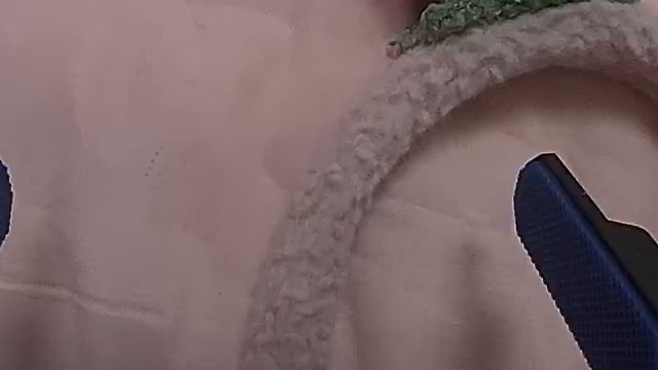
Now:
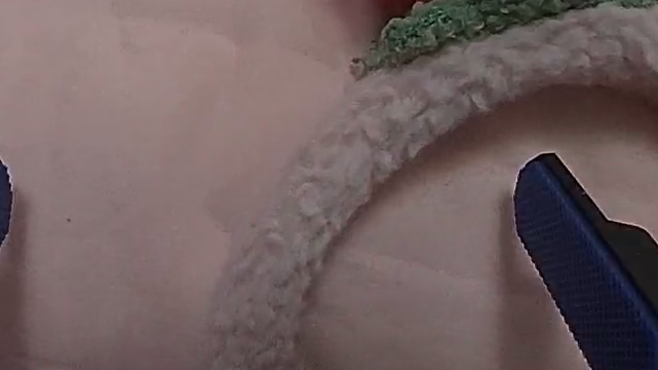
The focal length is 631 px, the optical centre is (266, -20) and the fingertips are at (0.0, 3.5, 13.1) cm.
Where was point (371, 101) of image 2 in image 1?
[412, 70]
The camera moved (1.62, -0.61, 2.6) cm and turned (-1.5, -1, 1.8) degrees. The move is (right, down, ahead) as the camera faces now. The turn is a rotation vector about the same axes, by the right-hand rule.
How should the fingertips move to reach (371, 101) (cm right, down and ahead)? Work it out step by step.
Same point in image 1: (412, 70)
Lens distortion: small
Without the rotation = (412, 70) rotated by (1.5, 1, -1.8) degrees = (426, 49)
Parallax in x = 426 − 371 = 55 px
Pixels from centre = 426 − 266 = 160 px
Depth = (focal length × move right − pixels from centre × move ahead) ÷ parallax = (631 × 1.62 − 160 × 2.6) ÷ 55 = (1022.22 − 416) ÷ 55 = 606.22 ÷ 55 = 11.0 cm
Right of the camera = (x − centre x) × depth ÷ focal length = (371 − 266) × 11.0 ÷ 631 = 1.8 cm
Down from the camera = (y − centre y) × depth ÷ focal length = (101 − (-20)) × 11.0 ÷ 631 = 2.1 cm
Offset = (right, down, depth) − fingertips = (1.8, 2.1, 11.0) − (0.0, 3.5, 13.1) = (1.8, -1.4, -2.1) cm
Would closing now pinch that exact spot? no
